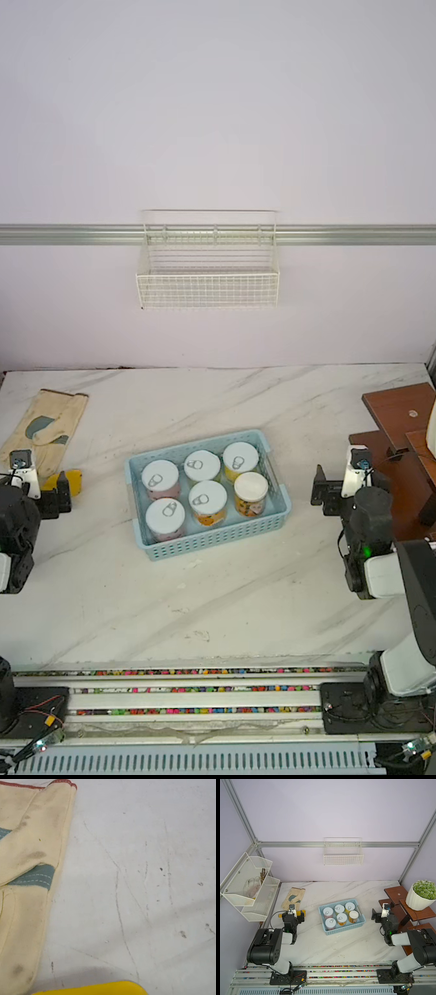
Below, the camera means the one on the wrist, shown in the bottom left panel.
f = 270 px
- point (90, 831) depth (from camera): 28.9 cm.
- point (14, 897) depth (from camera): 20.7 cm.
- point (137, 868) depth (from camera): 26.3 cm.
